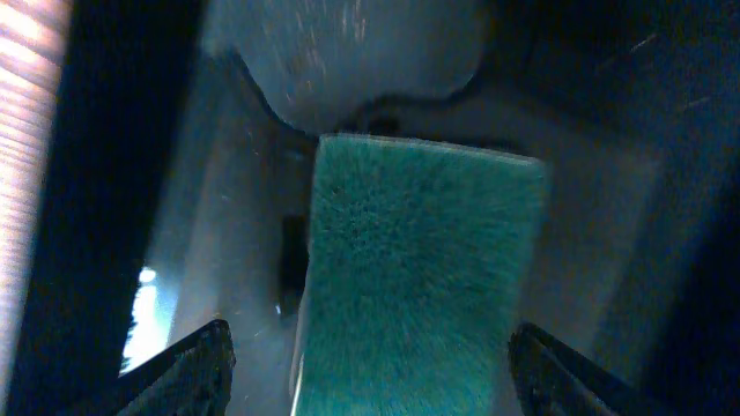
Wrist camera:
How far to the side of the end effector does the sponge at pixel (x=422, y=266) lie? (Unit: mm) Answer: 13 mm right
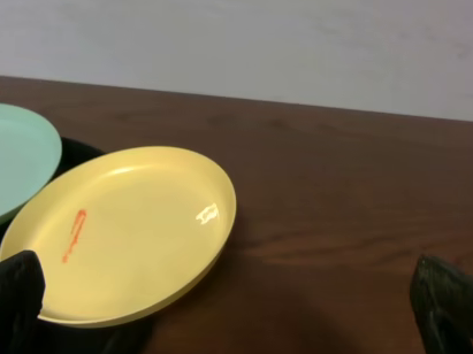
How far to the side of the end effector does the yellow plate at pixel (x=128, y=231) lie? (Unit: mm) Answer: 81 mm left
